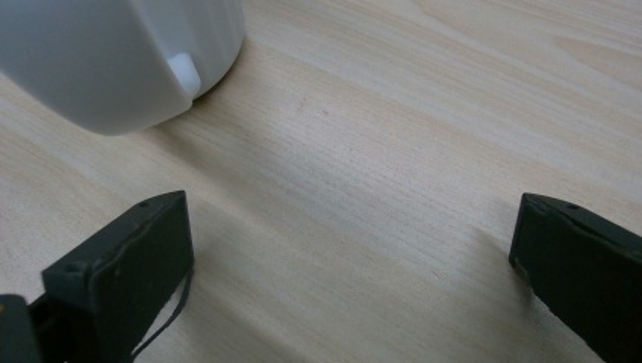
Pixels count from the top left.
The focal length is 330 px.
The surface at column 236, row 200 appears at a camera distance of 4.1 in.
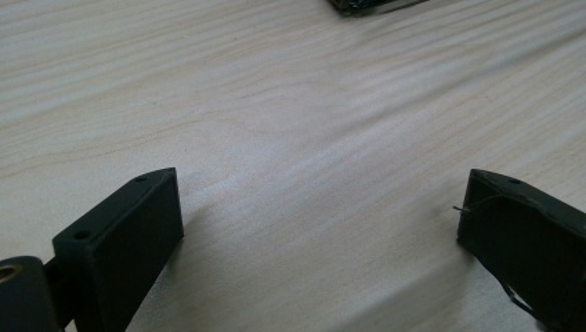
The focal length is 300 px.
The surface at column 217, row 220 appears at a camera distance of 4.0 in.
